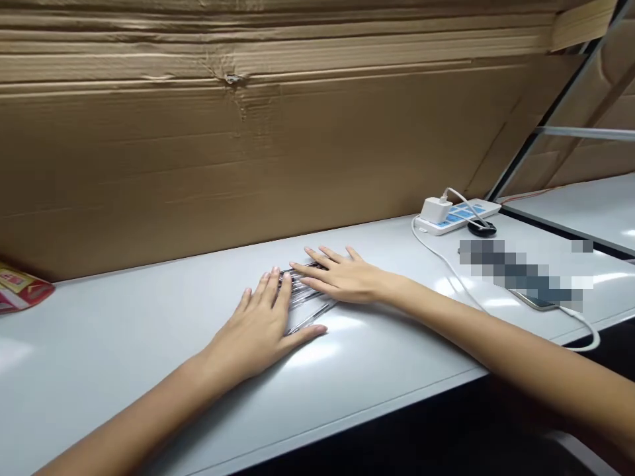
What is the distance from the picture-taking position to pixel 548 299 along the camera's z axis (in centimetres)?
29.7

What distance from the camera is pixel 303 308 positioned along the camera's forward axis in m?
0.313

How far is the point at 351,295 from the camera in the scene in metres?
0.286

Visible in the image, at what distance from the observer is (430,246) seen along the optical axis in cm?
42.9

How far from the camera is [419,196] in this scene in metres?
0.494

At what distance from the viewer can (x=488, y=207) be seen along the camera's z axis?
0.499m

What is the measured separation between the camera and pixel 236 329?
0.247 meters
